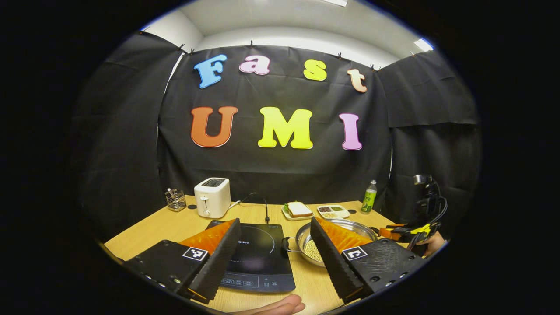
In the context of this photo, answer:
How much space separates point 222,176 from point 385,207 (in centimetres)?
135.6

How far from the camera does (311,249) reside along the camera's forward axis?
0.330 m

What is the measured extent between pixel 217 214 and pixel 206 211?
5.0 cm

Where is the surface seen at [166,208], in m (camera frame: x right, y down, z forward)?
(-0.550, 0.269, 0.476)

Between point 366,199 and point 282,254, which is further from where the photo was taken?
point 366,199

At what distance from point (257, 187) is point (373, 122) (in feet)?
3.506

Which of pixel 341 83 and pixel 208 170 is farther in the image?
pixel 341 83

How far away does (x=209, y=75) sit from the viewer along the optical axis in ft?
2.438

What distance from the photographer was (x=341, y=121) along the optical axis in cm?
90.4

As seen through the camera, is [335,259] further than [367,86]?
No

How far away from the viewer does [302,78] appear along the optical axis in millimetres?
862

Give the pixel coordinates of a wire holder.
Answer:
(176,200)

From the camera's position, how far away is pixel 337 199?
0.909 metres

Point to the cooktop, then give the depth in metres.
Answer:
(257,253), 0.298 metres

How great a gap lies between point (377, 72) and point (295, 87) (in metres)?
1.020

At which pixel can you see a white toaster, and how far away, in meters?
(212, 197), 0.500 meters

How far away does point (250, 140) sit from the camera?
2.783 feet

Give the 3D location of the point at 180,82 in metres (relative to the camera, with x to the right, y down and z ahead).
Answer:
(-0.740, -0.672, 0.689)

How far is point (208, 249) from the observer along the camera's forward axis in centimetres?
7.3

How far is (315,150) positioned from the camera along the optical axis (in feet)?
2.928

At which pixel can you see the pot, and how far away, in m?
(305,247), 0.345 m
